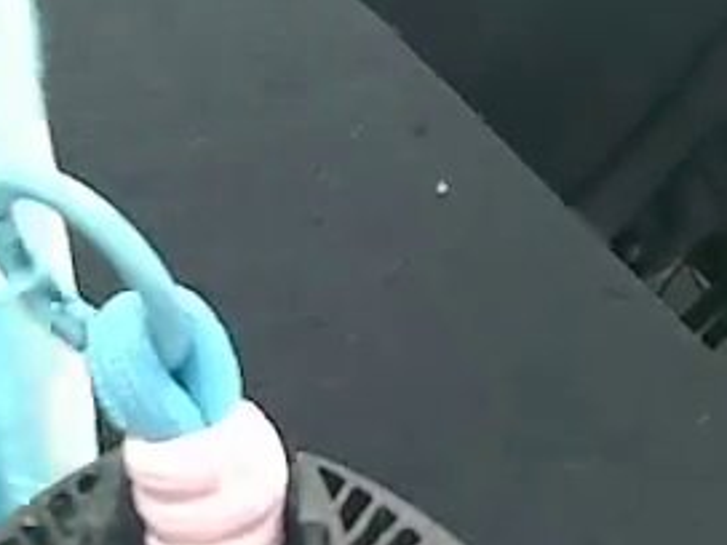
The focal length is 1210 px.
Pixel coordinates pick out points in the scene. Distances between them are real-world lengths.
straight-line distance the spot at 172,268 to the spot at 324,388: 6.6 centimeters
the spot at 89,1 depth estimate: 47.8 centimeters
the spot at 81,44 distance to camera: 46.0 centimeters
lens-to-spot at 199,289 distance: 40.9 centimeters
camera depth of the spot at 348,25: 54.6 centimeters
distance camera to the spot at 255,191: 45.2 centimeters
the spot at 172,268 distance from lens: 40.9 centimeters
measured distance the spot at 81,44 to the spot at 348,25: 13.5 centimeters
